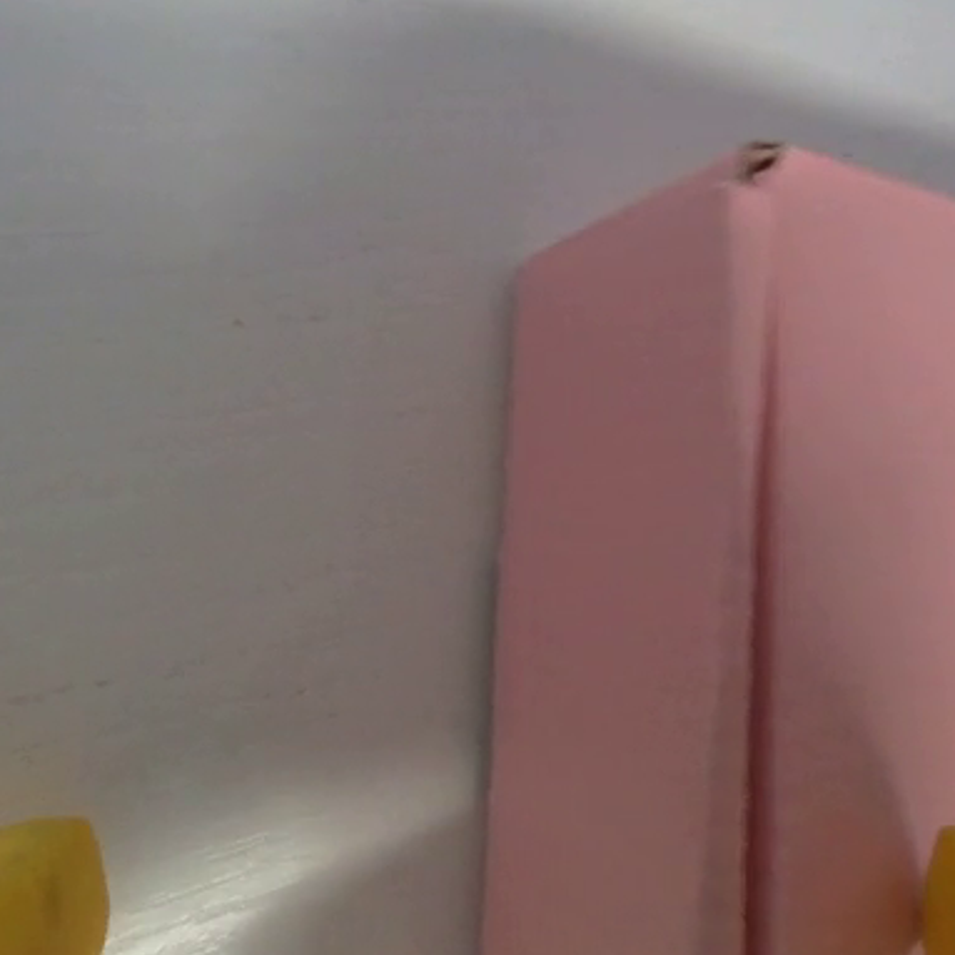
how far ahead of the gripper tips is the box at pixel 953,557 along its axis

Approx. 0.7in.

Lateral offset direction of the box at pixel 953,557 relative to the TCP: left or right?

Looks like right.

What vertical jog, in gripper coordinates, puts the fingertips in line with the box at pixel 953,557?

Go 1.0in up.

